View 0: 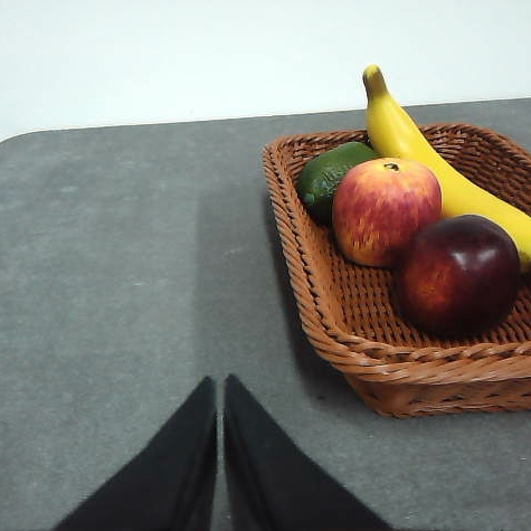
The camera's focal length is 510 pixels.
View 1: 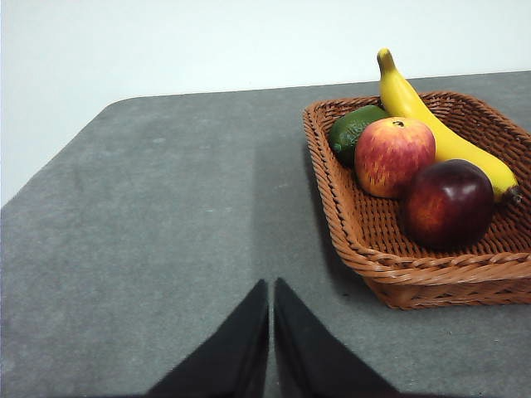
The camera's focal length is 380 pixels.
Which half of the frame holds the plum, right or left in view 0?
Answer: Right
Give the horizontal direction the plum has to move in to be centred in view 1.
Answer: Left
